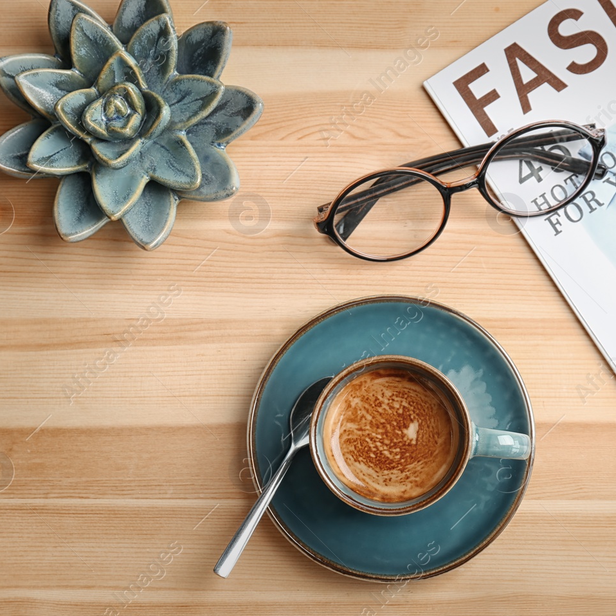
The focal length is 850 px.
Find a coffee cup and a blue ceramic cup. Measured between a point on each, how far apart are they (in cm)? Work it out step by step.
Coffee cup: pixel (398, 435), depth ≈ 40.2 cm
Blue ceramic cup: pixel (460, 425), depth ≈ 38.0 cm
Gap in the image plane ≈ 2.8 cm
Depth gap = 40.2 − 38.0 = 2.2 cm
Total distance = √(gap in the image plane² + depth gap²) = √(2.8² + 2.2²) = 3.6 cm
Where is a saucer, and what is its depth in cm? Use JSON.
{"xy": [433, 523], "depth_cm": 41.1}
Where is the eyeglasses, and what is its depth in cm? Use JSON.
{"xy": [427, 199], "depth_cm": 42.6}
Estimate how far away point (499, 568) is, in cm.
41.9
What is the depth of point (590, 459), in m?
0.422
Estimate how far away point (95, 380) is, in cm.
41.8
